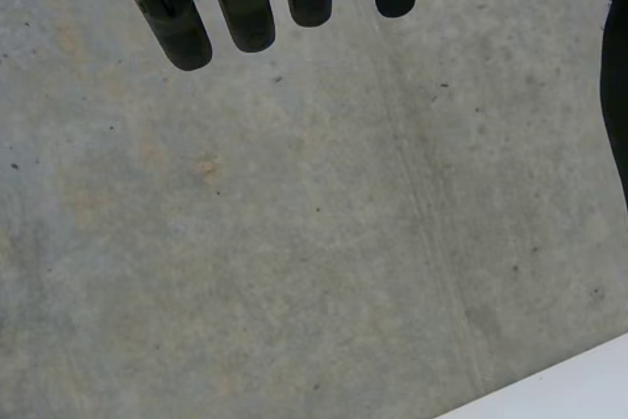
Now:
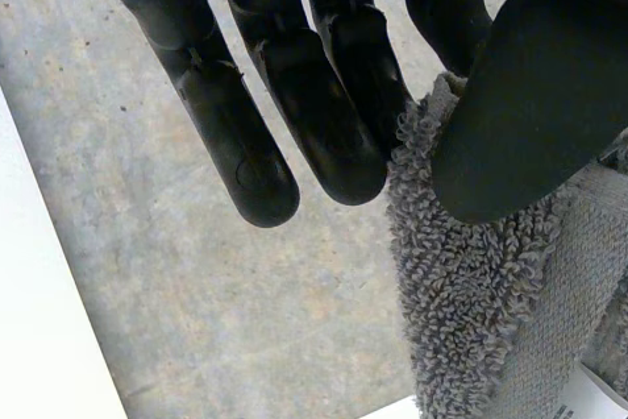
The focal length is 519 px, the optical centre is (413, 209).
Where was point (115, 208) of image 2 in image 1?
[0, 276]
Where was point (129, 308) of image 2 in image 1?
[13, 386]
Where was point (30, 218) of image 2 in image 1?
out of view
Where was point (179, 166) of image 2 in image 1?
[80, 234]
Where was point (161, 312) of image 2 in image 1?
[50, 389]
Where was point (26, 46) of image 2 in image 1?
out of view
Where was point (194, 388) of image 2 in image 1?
out of view
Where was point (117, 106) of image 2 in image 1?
[8, 162]
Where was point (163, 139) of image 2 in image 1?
[62, 203]
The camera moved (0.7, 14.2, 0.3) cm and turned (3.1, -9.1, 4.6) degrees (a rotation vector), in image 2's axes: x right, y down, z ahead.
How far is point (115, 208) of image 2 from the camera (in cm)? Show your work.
In image 1: (0, 276)
Lens distortion: small
Corrected for the turn = (0, 276) rotated by (-3.1, 9.1, -4.6) degrees = (124, 323)
Disparity in y = 323 − 208 = 115 px
Pixels from centre = 323 − 209 = 114 px
Depth = (focal length × move down − pixels from centre × move ahead) ÷ disparity = (519 × 14.2 − 114 × 0.3) ÷ 115 = (7369.8 − 34.2) ÷ 115 = 7335.6 ÷ 115 = 63.8 cm
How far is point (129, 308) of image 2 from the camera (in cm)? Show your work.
In image 1: (13, 386)
Lens distortion: small
Corrected for the turn = (13, 386) rotated by (-3.1, 9.1, -4.6) degrees = (139, 425)
Disparity in y = 425 − 308 = 117 px
Pixels from centre = 425 − 209 = 216 px
Depth = (focal length × move down − pixels from centre × move ahead) ÷ disparity = (519 × 14.2 − 216 × 0.3) ÷ 117 = (7369.8 − 64.8) ÷ 117 = 7305 ÷ 117 = 62.4 cm
